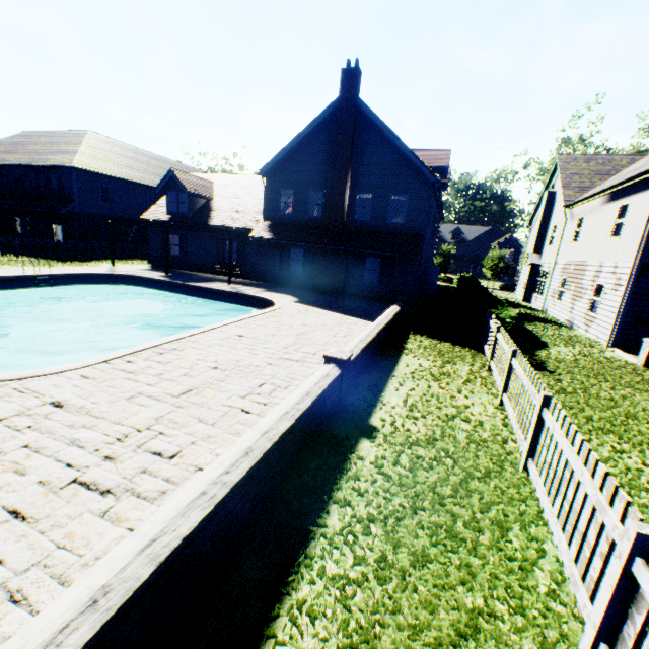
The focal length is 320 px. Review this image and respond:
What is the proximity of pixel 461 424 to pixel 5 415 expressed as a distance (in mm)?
7412

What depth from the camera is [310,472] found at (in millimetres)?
4375

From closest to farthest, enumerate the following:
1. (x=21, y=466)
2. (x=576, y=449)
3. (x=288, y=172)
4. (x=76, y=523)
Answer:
1. (x=76, y=523)
2. (x=576, y=449)
3. (x=21, y=466)
4. (x=288, y=172)

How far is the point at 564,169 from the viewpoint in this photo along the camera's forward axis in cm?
2314

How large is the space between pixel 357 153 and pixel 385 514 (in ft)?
62.5

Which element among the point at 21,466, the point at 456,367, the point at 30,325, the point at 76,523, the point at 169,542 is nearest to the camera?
the point at 169,542

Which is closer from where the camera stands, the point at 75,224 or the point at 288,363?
the point at 288,363

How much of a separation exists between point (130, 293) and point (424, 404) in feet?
63.4

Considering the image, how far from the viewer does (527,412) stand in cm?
527

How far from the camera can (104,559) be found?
6.95 ft

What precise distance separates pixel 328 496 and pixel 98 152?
38.0 m

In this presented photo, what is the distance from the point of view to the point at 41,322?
1680cm

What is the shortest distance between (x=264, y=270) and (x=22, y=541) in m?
19.9

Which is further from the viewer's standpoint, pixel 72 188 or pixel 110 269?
pixel 72 188

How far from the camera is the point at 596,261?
15812 millimetres

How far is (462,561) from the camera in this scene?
10.6ft

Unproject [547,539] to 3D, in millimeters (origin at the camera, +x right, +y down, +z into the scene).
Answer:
(2525, 2445, 3682)

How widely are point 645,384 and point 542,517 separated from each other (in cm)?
845

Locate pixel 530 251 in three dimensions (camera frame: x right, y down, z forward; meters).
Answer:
(16.70, -5.87, 26.27)

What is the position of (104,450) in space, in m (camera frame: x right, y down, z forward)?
(-2.89, 1.66, 4.28)

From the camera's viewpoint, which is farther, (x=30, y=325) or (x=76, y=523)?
(x=30, y=325)

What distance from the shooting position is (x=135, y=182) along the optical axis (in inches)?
1232

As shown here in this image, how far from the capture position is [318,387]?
4.95m
